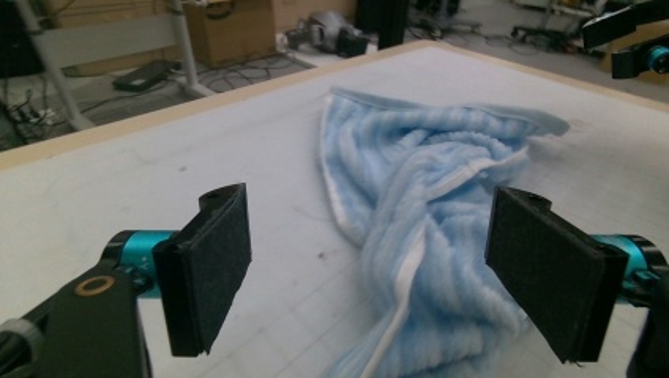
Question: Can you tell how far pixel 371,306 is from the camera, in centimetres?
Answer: The depth is 19.9 cm.

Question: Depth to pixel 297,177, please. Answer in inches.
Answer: Looks like 11.6 in.

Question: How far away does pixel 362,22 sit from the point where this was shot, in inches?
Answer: Maybe 117.4 in.

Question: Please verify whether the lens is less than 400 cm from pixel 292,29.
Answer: yes

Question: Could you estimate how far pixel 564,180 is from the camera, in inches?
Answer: Around 12.1 in.

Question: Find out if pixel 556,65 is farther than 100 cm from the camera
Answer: yes

